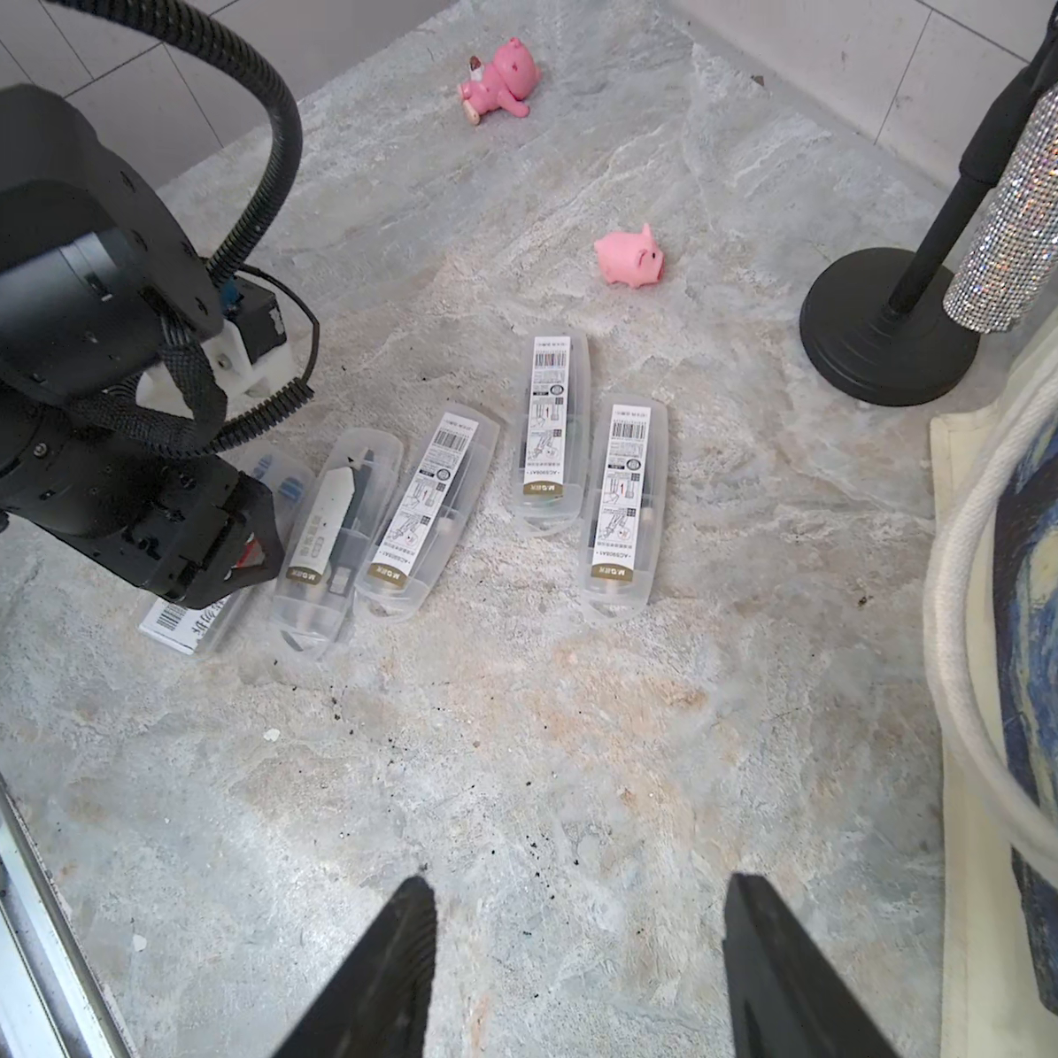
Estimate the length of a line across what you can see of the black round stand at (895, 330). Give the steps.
Actual size ~ 11.3 cm
Edge pixels: (811, 288), (968, 367)
Apparent size = sqrt((968 - 811)**2 + (367 - 288)**2) = 176 px
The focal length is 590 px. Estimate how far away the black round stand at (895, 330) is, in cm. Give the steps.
Depth = focal length * actual size / apparent size = 590 * 11.3 / 176 = 37.9 cm
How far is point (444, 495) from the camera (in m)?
0.380
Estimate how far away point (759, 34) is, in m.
0.506
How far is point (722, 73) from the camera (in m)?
0.523
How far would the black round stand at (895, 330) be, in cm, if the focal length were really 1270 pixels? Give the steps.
Depth = focal length * actual size / apparent size = 1270 * 11.3 / 176 = 81.5 cm
